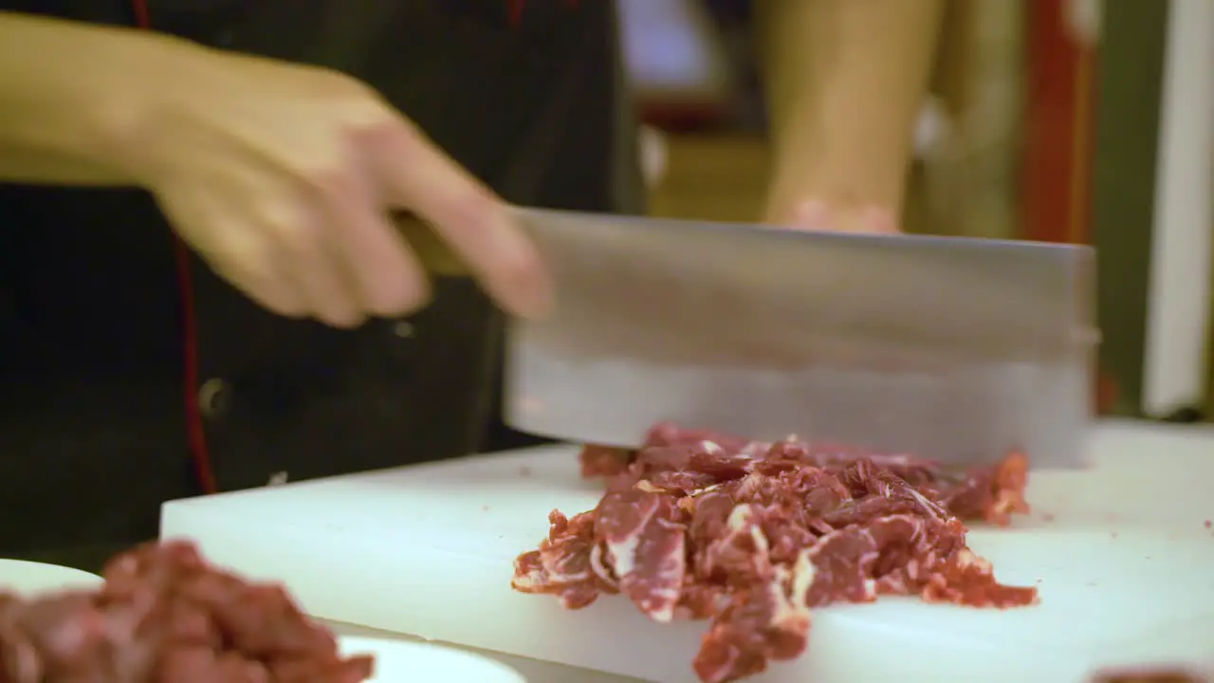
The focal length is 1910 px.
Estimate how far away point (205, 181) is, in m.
0.664
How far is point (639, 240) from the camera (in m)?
0.708
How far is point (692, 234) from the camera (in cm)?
70.3
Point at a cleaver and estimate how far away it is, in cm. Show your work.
Position in the image: (809, 340)
Edge pixels: (507, 324), (1091, 354)
Apparent size = √((1091 - 507)² + (354 - 324)²) = 585 px
Real size ≈ 21.5 cm
Depth = focal length · real size / apparent size = 1910 · 21.5 / 585 = 70.2 cm
